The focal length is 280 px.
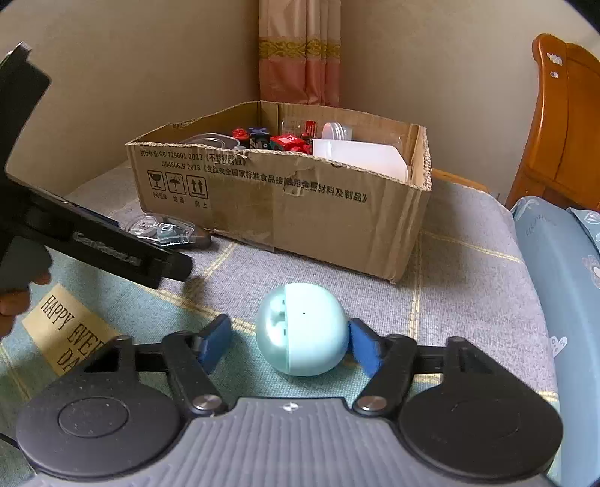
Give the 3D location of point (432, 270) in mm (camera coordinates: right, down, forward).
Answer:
(117, 11, 210)

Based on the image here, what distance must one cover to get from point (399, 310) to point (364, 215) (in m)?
0.07

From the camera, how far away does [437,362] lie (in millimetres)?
84

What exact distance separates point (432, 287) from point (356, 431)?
0.575 ft

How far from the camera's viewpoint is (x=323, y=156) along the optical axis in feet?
0.76

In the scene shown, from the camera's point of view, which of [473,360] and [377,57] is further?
[377,57]

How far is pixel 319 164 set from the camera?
0.16 meters

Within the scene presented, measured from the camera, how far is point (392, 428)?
0.158 feet

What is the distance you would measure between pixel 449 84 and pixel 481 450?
1086mm

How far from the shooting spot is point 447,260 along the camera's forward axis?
219 millimetres

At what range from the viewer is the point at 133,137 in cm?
44.5

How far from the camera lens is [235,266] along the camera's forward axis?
207mm

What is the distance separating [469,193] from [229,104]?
64.3 centimetres

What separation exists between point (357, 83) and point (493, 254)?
0.91m

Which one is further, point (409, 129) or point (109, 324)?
point (409, 129)

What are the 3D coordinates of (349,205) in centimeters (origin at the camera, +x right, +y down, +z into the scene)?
(3.6, -3.2, 16.7)

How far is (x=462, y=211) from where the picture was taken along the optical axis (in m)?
0.29

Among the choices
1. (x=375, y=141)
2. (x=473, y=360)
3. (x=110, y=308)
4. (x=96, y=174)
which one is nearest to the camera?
(x=473, y=360)

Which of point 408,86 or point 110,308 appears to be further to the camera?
point 408,86

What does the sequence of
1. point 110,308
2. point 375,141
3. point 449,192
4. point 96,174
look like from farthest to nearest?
point 96,174
point 375,141
point 449,192
point 110,308

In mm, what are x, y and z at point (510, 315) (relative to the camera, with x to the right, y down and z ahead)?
(177, 47, 170)

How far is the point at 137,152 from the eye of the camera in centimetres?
20.9

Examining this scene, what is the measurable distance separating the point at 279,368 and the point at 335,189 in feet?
0.35
